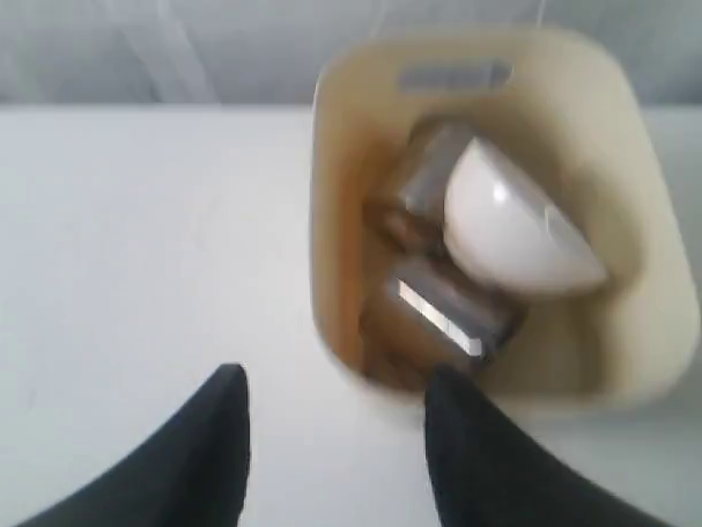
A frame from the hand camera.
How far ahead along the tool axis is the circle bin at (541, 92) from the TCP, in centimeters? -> 29.3 cm more.
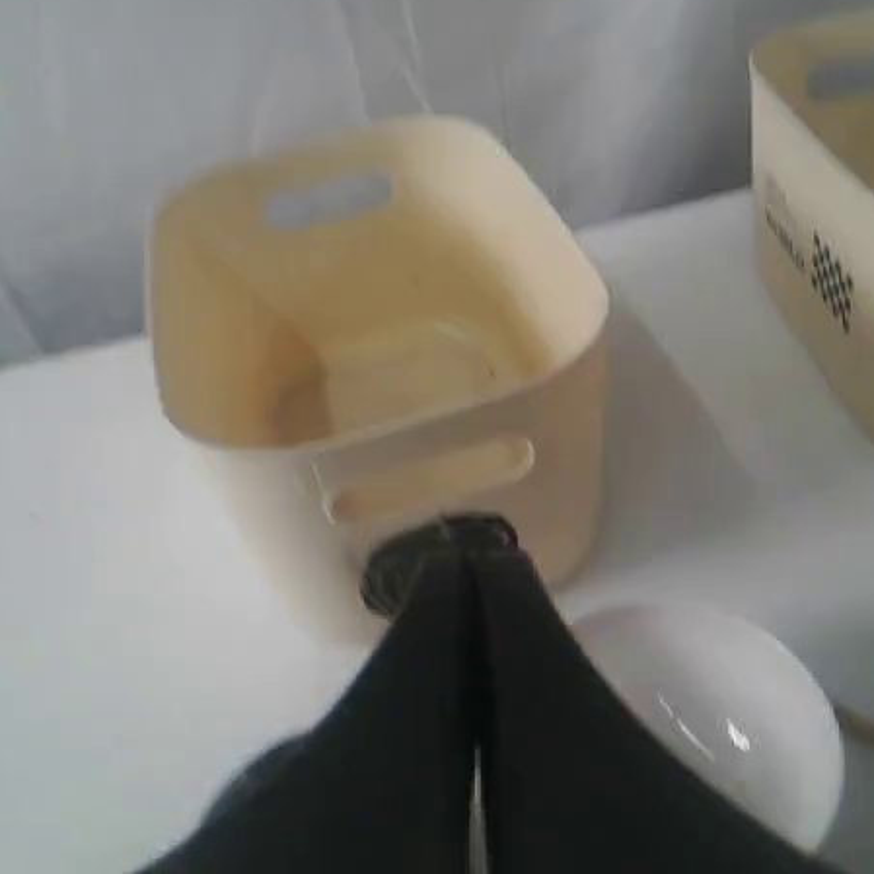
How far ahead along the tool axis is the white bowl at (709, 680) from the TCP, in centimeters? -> 21.2 cm more.
